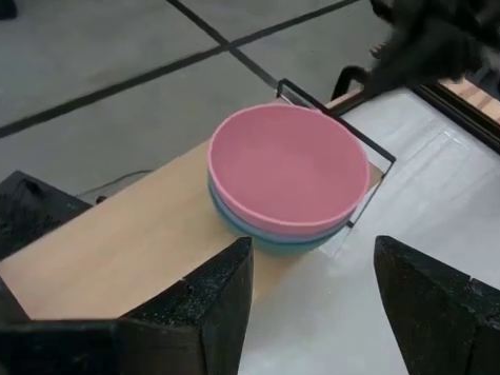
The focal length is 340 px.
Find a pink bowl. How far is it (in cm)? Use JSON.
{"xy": [287, 163], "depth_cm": 36.0}
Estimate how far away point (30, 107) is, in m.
1.728
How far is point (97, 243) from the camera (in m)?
0.334
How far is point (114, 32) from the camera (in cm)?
219.6
